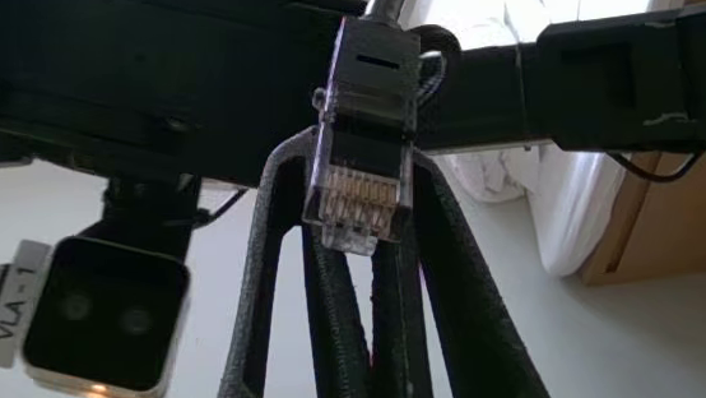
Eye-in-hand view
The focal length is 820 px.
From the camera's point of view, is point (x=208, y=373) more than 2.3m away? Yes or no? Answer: No
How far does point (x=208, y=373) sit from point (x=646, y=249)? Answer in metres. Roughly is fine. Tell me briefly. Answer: They're about 1.0m apart.
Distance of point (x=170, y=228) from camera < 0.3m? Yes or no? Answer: Yes
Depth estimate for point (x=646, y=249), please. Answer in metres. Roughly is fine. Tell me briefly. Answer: Estimated at 1.8m.
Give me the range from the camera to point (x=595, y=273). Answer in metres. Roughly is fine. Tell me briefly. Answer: About 1.8m.
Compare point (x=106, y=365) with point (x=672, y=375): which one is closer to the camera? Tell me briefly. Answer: Closer: point (x=106, y=365)
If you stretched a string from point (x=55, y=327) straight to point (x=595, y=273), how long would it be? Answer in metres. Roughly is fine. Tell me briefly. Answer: I get 1.7m.
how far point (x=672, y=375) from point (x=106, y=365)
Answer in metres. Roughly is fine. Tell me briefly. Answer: Approximately 1.7m.
